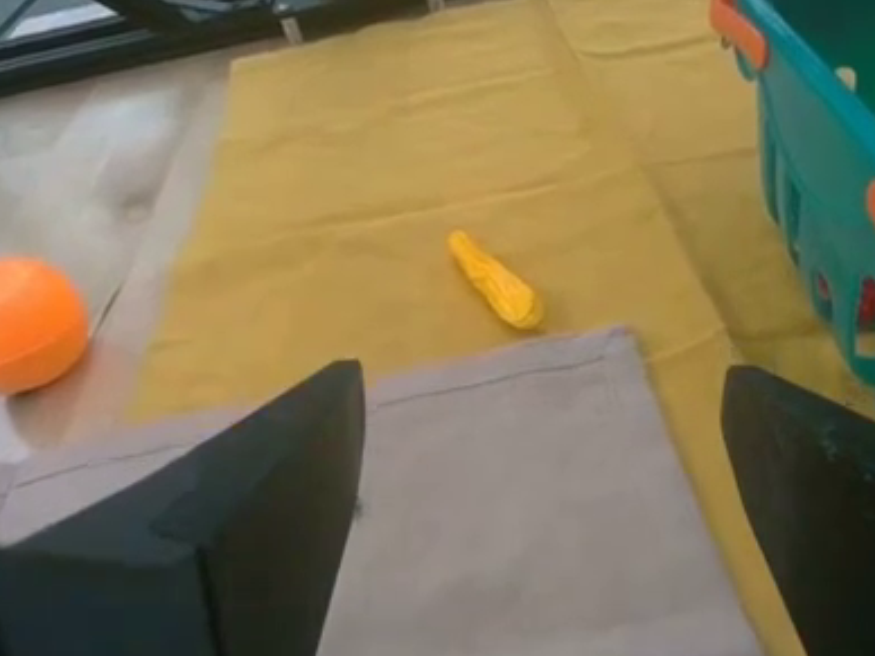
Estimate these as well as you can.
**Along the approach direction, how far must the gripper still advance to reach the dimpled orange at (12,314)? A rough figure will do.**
That'd be 0.16m.

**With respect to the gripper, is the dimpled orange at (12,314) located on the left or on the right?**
Left, I think.

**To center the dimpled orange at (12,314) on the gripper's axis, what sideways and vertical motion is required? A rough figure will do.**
It's 0.19m left and 0.05m down.

